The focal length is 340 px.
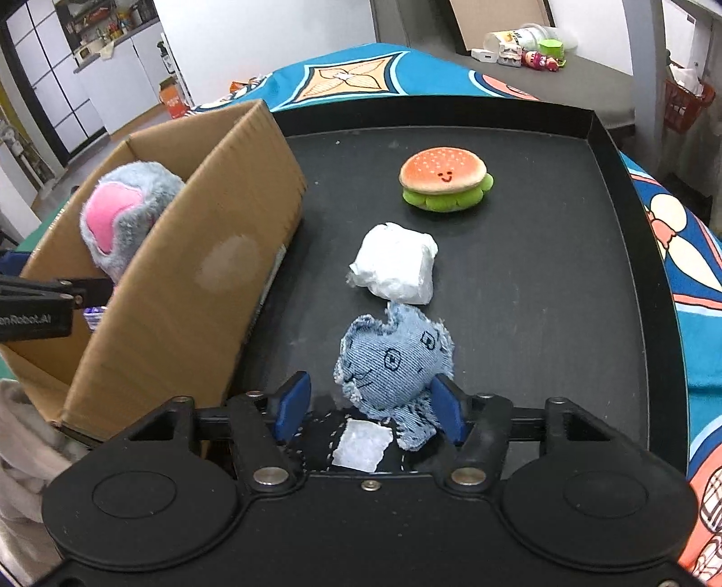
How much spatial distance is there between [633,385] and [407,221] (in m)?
0.17

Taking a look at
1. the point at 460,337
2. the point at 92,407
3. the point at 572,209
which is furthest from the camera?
the point at 572,209

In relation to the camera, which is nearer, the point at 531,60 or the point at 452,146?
the point at 452,146

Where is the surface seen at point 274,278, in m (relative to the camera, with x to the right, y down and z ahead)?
(-0.063, -0.013, 0.214)

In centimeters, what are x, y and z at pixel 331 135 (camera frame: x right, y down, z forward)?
(-3.9, -15.9, 30.2)

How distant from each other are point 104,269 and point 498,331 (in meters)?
0.25

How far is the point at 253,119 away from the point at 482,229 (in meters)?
0.15

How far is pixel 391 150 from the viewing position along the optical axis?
0.884 ft

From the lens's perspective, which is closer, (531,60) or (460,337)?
(460,337)

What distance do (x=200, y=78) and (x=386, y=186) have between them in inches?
53.58

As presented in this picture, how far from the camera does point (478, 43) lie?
505 millimetres

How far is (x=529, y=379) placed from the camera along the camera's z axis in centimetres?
15.3

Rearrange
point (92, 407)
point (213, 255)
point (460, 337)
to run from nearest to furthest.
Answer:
point (92, 407)
point (213, 255)
point (460, 337)

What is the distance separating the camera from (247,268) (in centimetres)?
16.8

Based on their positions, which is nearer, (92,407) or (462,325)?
(92,407)

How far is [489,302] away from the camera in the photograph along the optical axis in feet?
0.59

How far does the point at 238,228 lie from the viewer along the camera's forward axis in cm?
15.9

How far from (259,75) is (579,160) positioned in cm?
141.2

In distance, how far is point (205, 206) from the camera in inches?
5.32

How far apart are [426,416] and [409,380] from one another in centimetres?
1.6

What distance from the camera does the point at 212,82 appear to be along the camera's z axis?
1.08 meters

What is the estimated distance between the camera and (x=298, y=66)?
48.0 centimetres

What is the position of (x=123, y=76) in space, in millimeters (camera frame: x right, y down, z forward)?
(-1748, -1561, 1490)
